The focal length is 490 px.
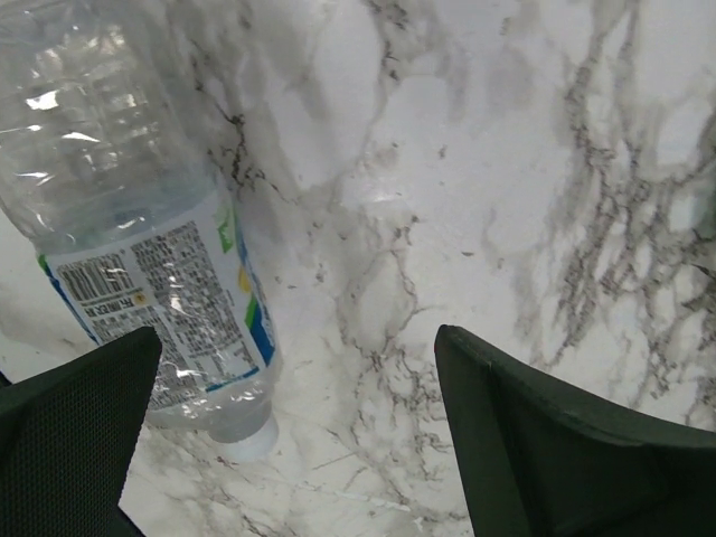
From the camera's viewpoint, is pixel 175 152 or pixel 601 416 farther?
pixel 175 152

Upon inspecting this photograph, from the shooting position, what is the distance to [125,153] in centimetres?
14.7

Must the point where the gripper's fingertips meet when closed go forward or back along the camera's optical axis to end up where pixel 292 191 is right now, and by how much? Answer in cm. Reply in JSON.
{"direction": "forward", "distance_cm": 6.7}

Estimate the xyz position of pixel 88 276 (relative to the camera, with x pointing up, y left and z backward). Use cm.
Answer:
(-0.3, 8.6, -14.7)

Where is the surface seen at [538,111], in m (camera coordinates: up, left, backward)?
(0.069, -0.079, -0.220)

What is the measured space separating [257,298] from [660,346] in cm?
25.7

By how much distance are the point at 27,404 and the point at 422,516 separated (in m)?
0.329

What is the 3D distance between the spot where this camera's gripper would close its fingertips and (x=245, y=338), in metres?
0.037

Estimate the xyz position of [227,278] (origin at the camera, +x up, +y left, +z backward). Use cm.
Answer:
(-0.3, 4.5, -16.5)

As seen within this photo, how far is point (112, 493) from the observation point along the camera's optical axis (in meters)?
0.109

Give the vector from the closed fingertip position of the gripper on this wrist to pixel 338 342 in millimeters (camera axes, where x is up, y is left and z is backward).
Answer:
(-20, -8, -113)

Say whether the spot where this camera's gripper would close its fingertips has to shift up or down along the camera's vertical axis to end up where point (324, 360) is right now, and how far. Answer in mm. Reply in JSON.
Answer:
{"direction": "down", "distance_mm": 30}

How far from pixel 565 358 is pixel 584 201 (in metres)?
0.101

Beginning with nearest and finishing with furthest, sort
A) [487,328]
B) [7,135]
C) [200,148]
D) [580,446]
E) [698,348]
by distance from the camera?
1. [580,446]
2. [7,135]
3. [200,148]
4. [487,328]
5. [698,348]

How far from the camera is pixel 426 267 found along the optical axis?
0.813ft

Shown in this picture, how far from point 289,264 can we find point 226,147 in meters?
0.063

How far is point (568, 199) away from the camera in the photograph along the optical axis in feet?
0.804

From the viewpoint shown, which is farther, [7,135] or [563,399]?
[7,135]

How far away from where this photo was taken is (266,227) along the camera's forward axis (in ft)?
0.723

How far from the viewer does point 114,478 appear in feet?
0.361

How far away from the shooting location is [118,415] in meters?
0.111

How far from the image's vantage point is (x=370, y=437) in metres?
0.301

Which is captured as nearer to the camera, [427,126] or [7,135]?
[7,135]

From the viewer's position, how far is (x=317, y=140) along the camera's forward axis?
20.6cm

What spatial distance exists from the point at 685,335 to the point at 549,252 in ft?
0.400

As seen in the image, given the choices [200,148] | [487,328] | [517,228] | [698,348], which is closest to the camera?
[200,148]

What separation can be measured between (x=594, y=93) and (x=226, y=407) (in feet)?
0.677
